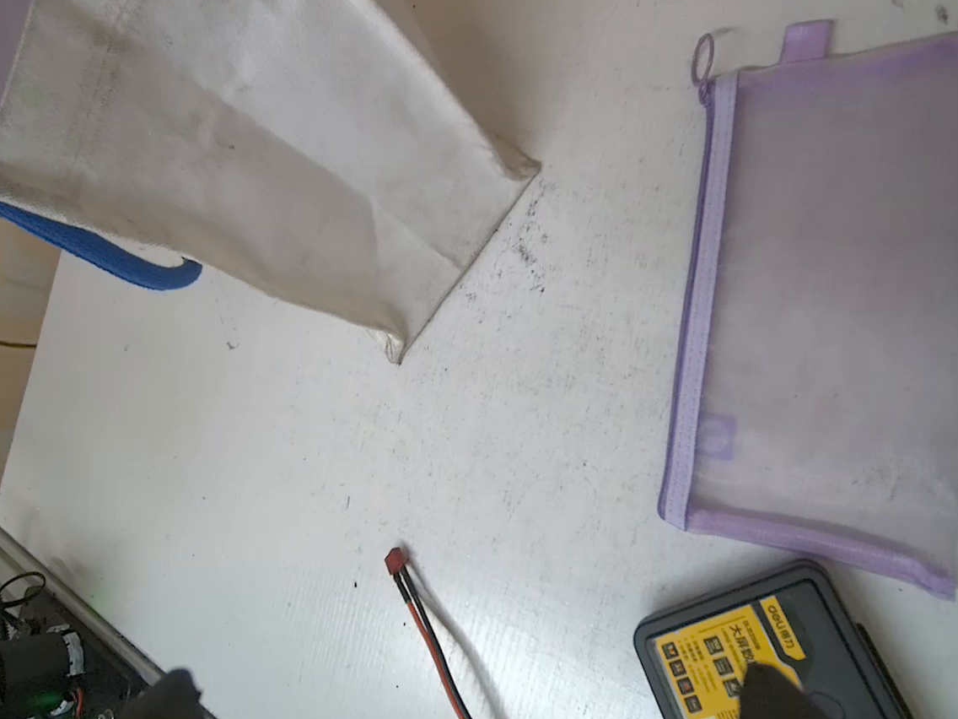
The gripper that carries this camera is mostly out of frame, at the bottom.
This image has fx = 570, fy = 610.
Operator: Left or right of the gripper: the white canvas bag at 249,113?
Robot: In the photo, the white canvas bag at 249,113 is found to the left of the gripper.
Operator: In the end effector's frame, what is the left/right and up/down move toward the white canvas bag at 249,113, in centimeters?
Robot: To center the white canvas bag at 249,113 on the tool axis, the gripper moves 9.7 centimeters left and 7.5 centimeters up.
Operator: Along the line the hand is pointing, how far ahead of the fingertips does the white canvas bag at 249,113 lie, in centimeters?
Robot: For the fingertips to be even with the white canvas bag at 249,113, the arm must advance 21.7 centimeters.
